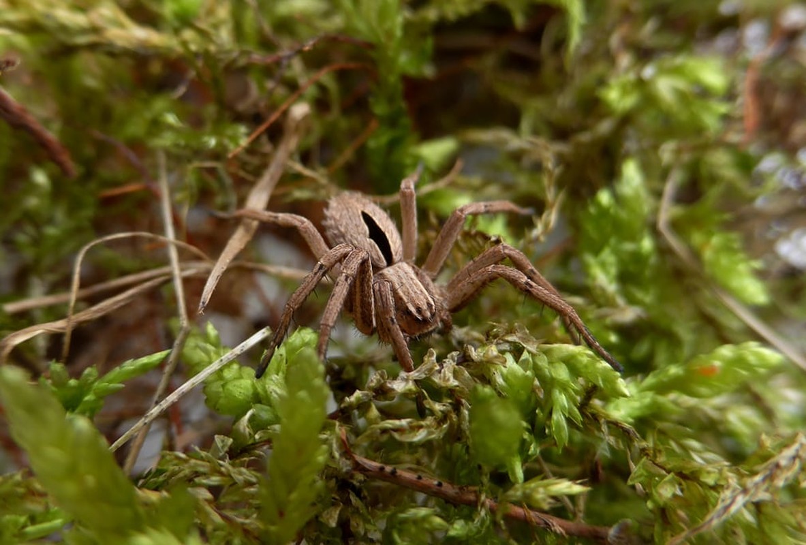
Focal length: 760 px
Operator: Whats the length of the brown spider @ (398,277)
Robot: 0.7 inches
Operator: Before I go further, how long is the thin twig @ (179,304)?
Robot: 0.5 inches
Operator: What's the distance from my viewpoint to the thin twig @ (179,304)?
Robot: 1.3 inches
